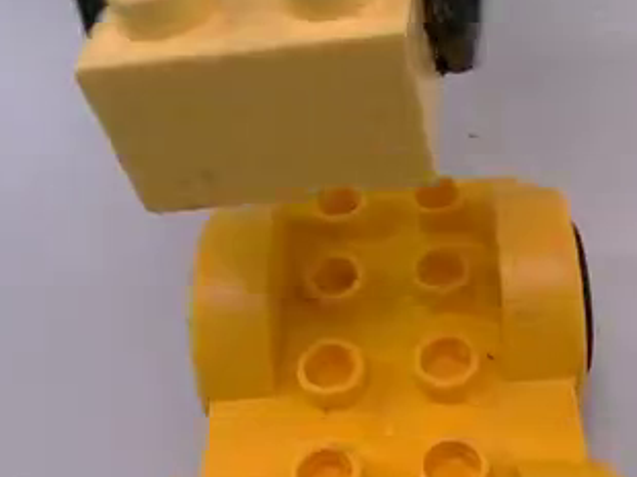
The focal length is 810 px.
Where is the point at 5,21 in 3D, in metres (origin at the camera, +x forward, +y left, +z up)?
(0.241, 0.087, 0.061)

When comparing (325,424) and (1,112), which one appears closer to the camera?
(325,424)

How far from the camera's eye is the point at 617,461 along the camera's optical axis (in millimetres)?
120

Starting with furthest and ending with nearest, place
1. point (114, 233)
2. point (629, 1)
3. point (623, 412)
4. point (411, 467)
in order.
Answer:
point (629, 1), point (114, 233), point (623, 412), point (411, 467)

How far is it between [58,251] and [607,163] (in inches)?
4.51

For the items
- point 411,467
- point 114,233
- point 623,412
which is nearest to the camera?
point 411,467

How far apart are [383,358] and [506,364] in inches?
0.69

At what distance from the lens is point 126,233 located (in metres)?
0.174

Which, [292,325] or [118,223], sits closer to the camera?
[292,325]

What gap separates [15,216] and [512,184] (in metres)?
0.110

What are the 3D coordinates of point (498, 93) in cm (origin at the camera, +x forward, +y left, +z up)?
(18.5, -4.2, 3.4)

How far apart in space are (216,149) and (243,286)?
3.6cm

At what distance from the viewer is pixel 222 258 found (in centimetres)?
11.9

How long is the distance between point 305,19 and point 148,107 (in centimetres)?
1.7

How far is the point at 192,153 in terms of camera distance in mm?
84

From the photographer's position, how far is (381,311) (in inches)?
4.74

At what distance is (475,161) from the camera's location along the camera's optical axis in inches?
6.72

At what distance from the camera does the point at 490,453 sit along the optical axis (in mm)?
103

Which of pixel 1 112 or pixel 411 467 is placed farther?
pixel 1 112

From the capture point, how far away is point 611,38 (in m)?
0.193

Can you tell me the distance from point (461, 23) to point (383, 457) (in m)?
0.056

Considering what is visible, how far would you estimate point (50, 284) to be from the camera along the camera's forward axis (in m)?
0.167

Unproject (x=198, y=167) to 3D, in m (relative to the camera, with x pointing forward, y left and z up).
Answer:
(0.086, 0.012, 0.007)
